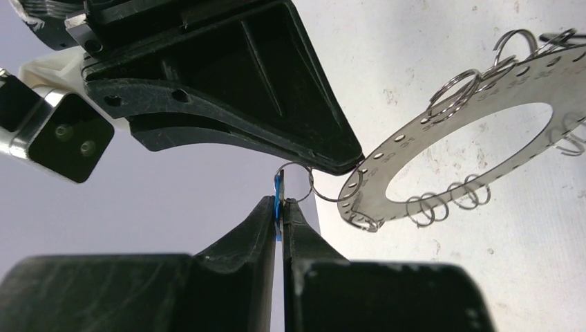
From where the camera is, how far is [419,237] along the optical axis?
426mm

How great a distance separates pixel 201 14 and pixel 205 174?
2.077ft

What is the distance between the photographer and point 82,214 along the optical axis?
0.628 metres

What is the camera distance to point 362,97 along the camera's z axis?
521 mm

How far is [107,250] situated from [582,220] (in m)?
0.761

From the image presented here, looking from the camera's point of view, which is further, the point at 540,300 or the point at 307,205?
the point at 307,205

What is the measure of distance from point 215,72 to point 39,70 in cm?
9.0

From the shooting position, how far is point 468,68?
1.066 feet

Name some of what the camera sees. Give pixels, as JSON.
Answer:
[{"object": "keyring", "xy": [336, 200]}]

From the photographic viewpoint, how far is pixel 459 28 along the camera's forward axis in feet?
1.077

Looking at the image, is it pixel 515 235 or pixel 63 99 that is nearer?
pixel 63 99

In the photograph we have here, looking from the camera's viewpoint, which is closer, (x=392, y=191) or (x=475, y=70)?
(x=475, y=70)

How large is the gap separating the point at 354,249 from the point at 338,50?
15.54 inches

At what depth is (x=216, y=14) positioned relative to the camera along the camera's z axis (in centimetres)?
12.8

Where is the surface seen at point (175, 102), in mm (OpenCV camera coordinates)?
(-52, -30, 133)

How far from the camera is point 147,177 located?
68.7 centimetres

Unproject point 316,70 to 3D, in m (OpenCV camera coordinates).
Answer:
(0.011, -0.043, 0.130)

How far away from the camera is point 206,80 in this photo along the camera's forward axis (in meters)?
0.134
